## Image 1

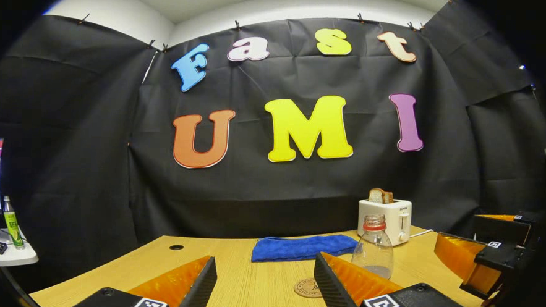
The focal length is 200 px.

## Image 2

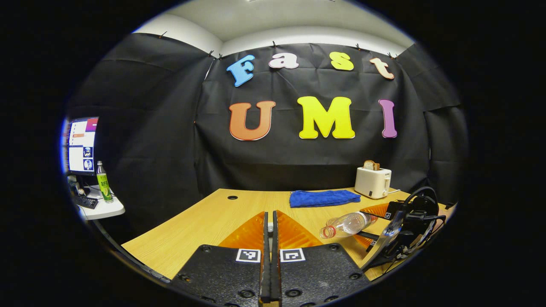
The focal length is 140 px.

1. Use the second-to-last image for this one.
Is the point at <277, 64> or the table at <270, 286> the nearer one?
The table at <270, 286>.
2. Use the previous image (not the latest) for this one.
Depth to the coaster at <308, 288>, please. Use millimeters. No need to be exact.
320 millimetres.
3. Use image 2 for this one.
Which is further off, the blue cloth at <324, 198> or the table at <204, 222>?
The blue cloth.
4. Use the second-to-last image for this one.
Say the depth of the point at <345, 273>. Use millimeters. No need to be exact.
98 millimetres.
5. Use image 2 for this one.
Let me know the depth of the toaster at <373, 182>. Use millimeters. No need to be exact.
508 millimetres.
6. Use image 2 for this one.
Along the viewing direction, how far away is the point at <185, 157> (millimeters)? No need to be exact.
757 millimetres.
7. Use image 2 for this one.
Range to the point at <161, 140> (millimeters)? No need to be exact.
594 millimetres.
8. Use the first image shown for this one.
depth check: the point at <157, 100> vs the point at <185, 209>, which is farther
The point at <157, 100>.
